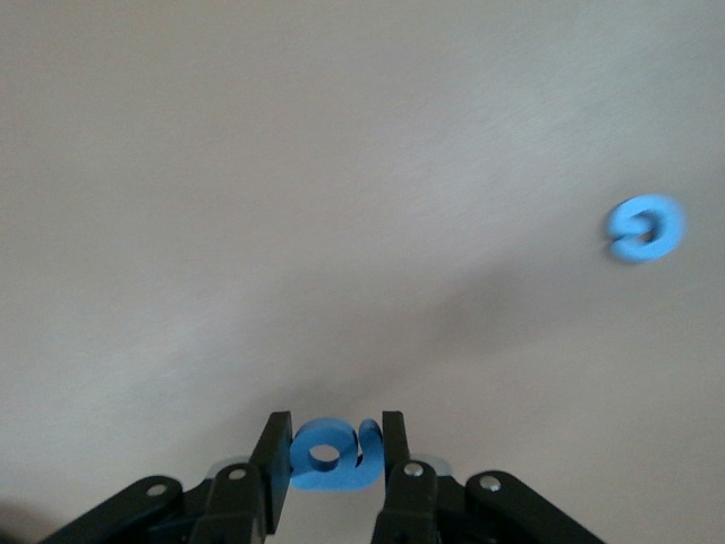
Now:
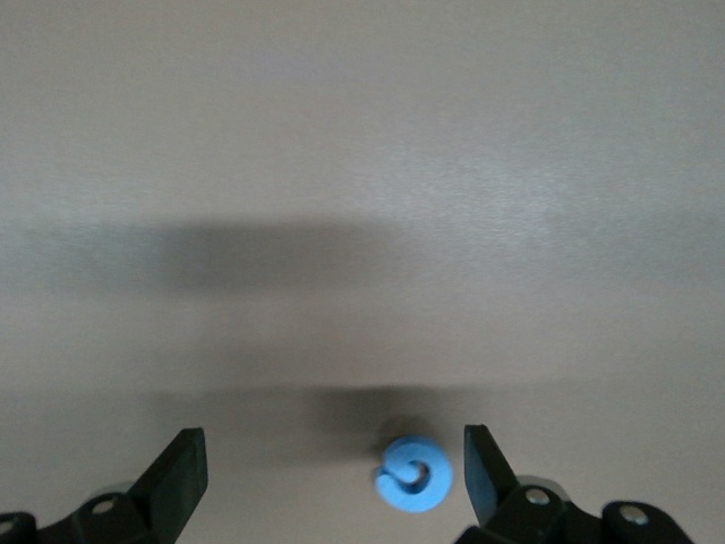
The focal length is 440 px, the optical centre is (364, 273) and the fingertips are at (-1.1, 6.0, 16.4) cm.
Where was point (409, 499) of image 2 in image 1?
[649, 247]
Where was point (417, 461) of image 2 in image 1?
[640, 213]
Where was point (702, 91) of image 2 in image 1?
out of view
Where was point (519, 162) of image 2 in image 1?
out of view
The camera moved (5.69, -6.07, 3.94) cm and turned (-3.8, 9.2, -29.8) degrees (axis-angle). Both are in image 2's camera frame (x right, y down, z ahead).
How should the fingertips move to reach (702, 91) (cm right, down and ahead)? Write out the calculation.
Same point in image 1: out of view, so can't triangulate
Estimated depth ≈ 18.4 cm
Right of the camera ≈ 14.3 cm
Down from the camera ≈ -7.7 cm
Offset = (right, down, depth) − fingertips = (14.3, -7.7, 18.4) − (-1.1, 6.0, 16.4) = (15.4, -13.7, 2.0) cm
Between the fingers? no
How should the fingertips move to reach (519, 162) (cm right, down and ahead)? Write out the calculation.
Same point in image 1: out of view, so can't triangulate
Estimated depth ≈ 18.7 cm
Right of the camera = (x − centre x) × depth / focal length = (519 − 364) × 18.7 / 440 = 6.6 cm
Down from the camera = (y − centre y) × depth / focal length = (162 − 273) × 18.7 / 440 = -4.7 cm
Offset = (right, down, depth) − fingertips = (6.6, -4.7, 18.7) − (-1.1, 6.0, 16.4) = (7.7, -10.7, 2.3) cm
Between the fingers? no
